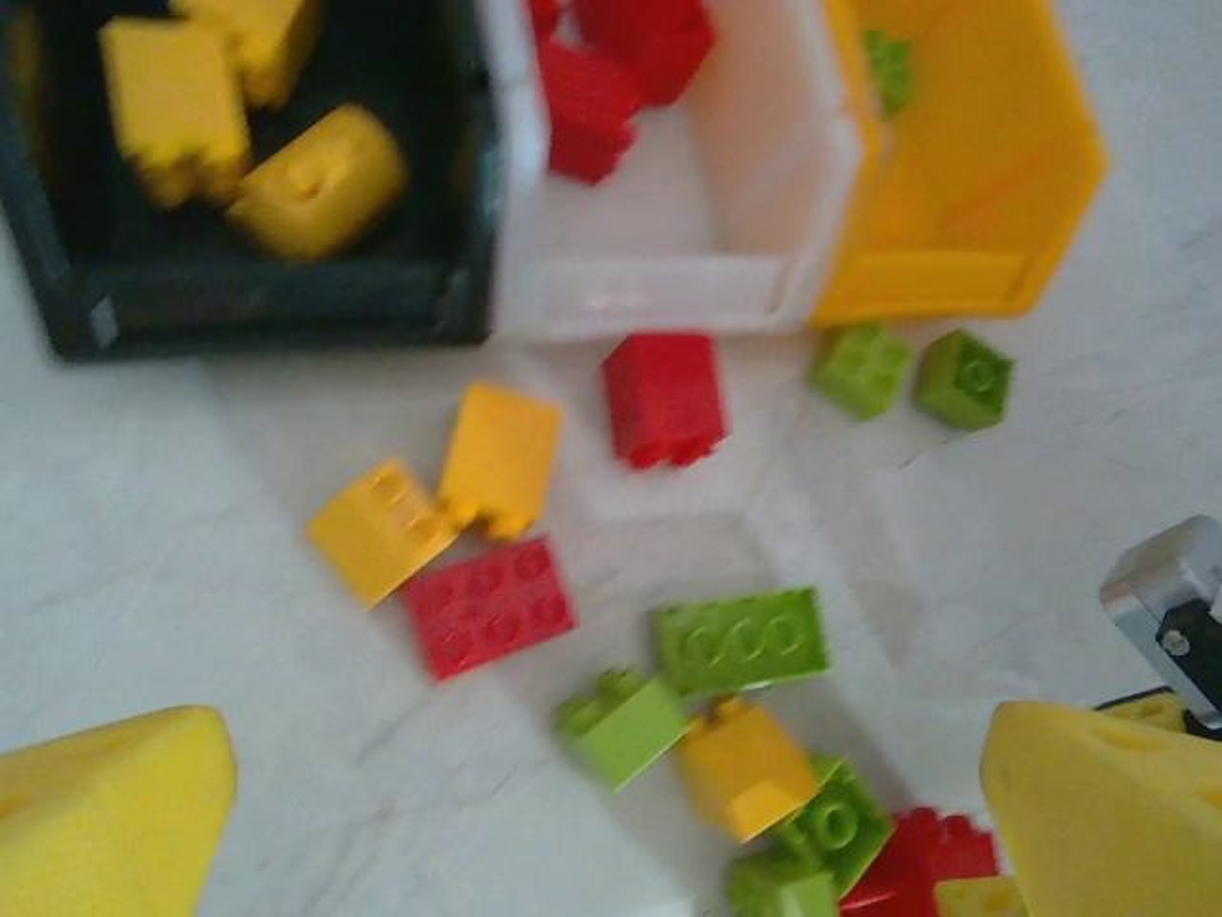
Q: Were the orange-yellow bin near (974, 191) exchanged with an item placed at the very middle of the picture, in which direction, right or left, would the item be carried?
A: Right.
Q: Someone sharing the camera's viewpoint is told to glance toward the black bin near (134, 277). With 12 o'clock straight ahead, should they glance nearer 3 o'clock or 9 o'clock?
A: 9 o'clock.
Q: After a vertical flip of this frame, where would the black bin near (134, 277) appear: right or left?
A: Left.
